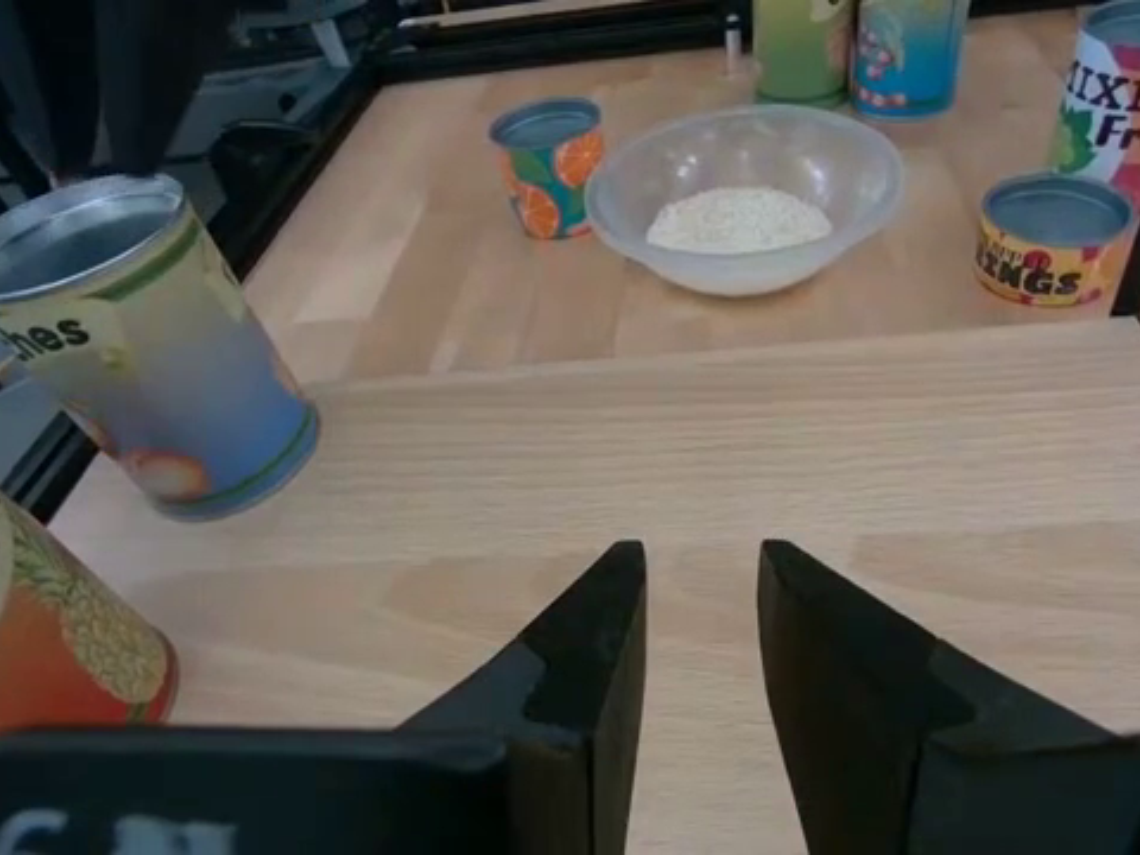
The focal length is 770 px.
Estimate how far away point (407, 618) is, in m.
0.231
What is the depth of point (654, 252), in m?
0.355
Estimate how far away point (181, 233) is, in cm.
22.0
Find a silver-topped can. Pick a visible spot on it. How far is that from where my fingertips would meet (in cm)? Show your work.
Where the fingertips would meet: at (698, 569), depth ≈ 11.0 cm
Silver-topped can: at (148, 345), depth ≈ 21.4 cm
Forward = object depth - fingertip depth = 21.4 - 11.0 = 10.4 cm
Right of the fingertips ≈ -14.4 cm
Down from the fingertips ≈ -4.4 cm
Distance = sqrt(forward^2 + right^2 + down^2) = sqrt(10.4^2 + (-14.4)^2 + (-4.4)^2) = 18.3 cm
